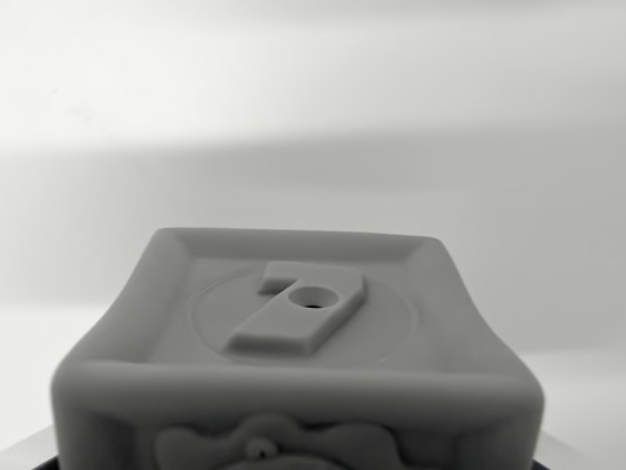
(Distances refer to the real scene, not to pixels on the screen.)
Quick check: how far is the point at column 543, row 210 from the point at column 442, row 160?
30 mm.
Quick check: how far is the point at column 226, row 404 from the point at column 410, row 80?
101 mm.
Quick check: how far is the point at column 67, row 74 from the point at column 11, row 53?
14 mm.
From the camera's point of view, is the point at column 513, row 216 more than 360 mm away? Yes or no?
No.
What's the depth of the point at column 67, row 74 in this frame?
145 mm.
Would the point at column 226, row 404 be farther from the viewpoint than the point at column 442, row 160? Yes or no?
No.
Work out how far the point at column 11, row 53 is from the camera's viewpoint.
144 mm.
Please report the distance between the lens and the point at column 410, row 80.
145 mm.
